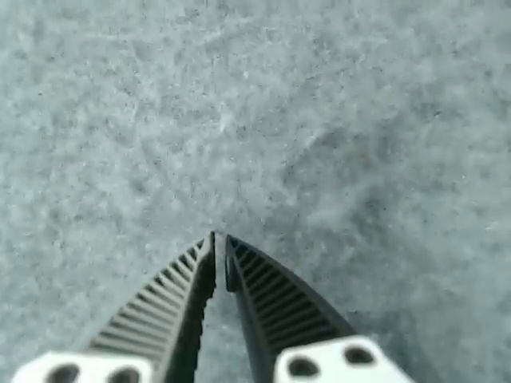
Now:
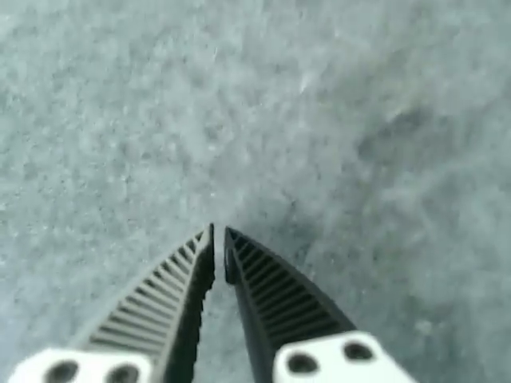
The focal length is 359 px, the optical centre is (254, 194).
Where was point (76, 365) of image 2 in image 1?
on the gripper
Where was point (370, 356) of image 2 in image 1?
on the gripper
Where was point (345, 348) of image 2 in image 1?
on the gripper
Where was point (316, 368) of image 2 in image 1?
on the gripper
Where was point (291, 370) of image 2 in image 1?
on the gripper
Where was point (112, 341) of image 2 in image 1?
on the gripper
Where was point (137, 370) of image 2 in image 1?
on the gripper
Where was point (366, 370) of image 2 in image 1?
on the gripper
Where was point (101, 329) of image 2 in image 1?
on the gripper
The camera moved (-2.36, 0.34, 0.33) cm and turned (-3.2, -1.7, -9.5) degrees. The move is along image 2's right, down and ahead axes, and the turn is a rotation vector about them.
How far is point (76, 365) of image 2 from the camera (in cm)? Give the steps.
Same point in image 1: it moves with the camera, so can't triangulate
Depth ≈ 7.2 cm
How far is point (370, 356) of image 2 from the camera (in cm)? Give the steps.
Same point in image 1: it moves with the camera, so can't triangulate
Depth ≈ 7.5 cm
